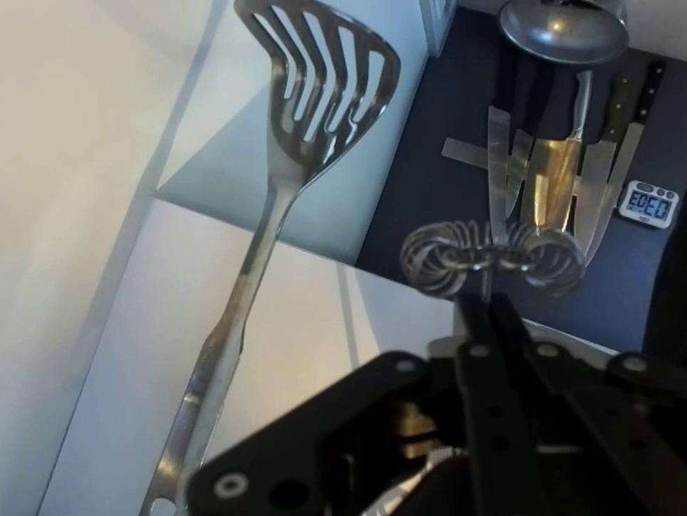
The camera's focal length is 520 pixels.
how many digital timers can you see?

just one

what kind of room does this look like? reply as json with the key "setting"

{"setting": "kitchen"}

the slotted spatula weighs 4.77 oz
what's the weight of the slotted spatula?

4.77 oz

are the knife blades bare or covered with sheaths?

bare

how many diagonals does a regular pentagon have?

a regular pentagon has five diagonals.

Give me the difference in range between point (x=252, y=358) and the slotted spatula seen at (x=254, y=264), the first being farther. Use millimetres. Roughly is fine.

68

